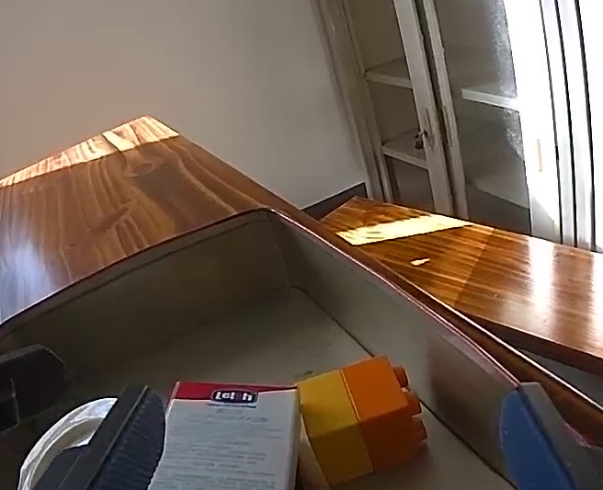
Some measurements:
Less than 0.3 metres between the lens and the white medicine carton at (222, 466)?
yes
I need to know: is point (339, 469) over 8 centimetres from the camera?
yes
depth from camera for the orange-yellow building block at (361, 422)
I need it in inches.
7.6 inches
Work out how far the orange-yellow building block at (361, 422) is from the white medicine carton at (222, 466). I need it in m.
0.054 metres
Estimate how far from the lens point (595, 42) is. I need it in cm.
80.3 centimetres
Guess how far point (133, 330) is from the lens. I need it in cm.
31.4 centimetres
